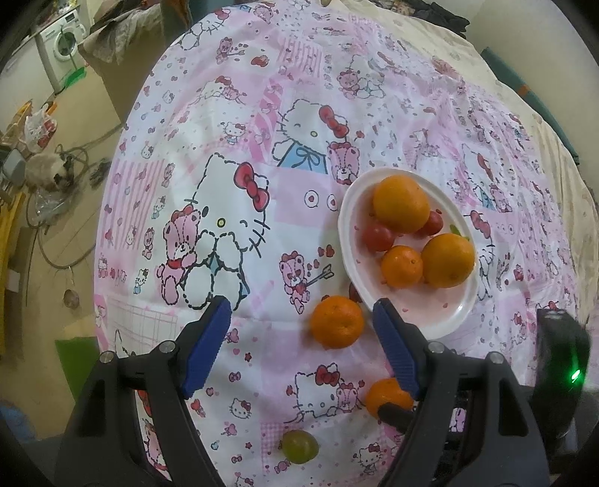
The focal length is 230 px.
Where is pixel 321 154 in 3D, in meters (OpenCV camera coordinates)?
(0.023, -0.096, 0.246)

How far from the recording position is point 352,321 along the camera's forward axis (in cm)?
17.3

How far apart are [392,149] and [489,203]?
0.20 m

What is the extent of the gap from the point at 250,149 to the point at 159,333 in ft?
0.61

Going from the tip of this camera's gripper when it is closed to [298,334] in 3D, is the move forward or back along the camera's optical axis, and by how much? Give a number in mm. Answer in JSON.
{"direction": "forward", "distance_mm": 51}

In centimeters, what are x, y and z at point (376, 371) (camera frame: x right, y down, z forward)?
(7.2, 12.4, 18.5)

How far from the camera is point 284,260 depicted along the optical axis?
0.655 ft

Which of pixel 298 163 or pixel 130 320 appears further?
pixel 298 163

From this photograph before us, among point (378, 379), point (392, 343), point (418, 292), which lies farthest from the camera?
point (418, 292)

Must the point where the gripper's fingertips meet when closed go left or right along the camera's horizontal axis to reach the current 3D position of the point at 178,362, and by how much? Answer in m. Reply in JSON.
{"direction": "left", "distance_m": 0.042}

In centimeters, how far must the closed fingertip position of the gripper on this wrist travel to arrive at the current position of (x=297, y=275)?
7.1

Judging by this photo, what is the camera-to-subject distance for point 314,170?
0.771 ft

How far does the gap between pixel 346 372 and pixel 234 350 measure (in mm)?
101

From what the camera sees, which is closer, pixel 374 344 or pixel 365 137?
pixel 374 344

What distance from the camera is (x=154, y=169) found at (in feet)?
0.69

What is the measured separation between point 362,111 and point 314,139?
109mm

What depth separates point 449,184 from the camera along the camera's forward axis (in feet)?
0.95

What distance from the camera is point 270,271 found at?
0.609 feet

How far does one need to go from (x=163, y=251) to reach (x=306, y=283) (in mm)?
130

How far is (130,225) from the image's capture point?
0.637 ft

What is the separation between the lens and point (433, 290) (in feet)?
0.75

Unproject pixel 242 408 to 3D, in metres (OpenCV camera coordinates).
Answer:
(-0.046, 0.131, 0.141)

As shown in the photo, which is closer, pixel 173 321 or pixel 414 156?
pixel 173 321

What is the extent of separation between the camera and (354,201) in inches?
8.93

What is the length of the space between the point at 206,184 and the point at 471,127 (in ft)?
1.69

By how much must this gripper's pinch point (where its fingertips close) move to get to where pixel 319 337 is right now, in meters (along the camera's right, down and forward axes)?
(0.015, 0.042, 0.040)

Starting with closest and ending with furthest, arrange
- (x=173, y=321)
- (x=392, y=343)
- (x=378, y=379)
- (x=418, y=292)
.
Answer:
(x=392, y=343)
(x=173, y=321)
(x=378, y=379)
(x=418, y=292)
